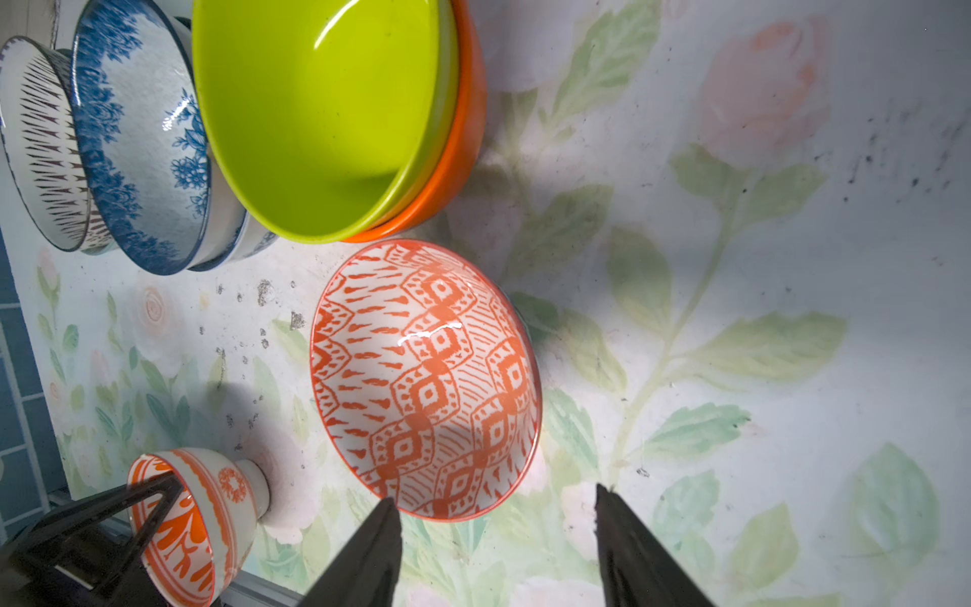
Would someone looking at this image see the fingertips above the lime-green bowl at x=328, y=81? No.
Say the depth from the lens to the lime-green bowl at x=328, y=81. 15.1cm.
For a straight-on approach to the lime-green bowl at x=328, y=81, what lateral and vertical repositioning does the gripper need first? 7.3cm to the left; 10.7cm up.
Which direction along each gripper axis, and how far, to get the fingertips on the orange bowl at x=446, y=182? 1.7cm to the left; 7.2cm up; 7.3cm forward.
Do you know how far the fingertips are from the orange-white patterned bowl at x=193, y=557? 33.9cm.
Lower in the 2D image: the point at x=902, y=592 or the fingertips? The point at x=902, y=592.
